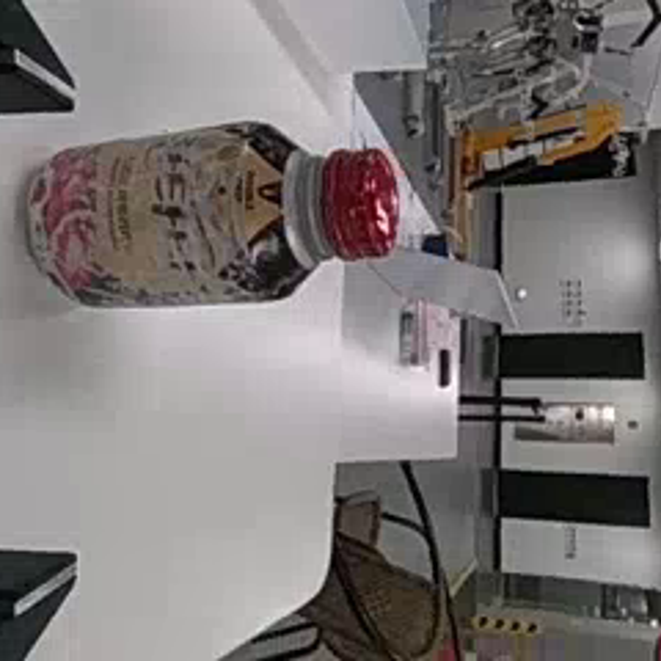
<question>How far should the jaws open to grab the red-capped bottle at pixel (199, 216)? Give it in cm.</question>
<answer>5.8 centimetres</answer>
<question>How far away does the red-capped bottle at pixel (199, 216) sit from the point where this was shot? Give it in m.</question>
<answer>0.195 metres</answer>
